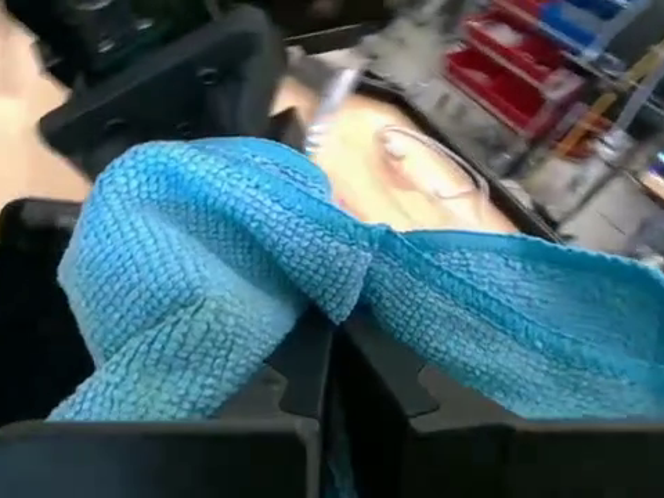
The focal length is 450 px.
Q1. Of the two, pixel (205, 67) and pixel (367, 130), which one is farther back? Tell me briefly.
A1. In this photo, of pixel (205, 67) and pixel (367, 130), the more distant one is pixel (367, 130).

Q2. Are the camera and pixel (227, 212) separated by more than 40 mm?
A2. yes

Q3. Range to pixel (303, 385) (millimeters)? Tell me briefly.
A3. In camera coordinates, pixel (303, 385) has a depth of 65 mm.

Q4. What's the camera's distance to pixel (472, 352) (millimeters)? Tell me briefly.
A4. In this image, the depth of pixel (472, 352) is roughly 83 mm.

Q5. Compare the depth of pixel (588, 20) and pixel (448, 144); which is closer to the camera? Tell me briefly.
A5. Comparing how far pixel (588, 20) and pixel (448, 144) are from the camera, the nearer is pixel (448, 144).

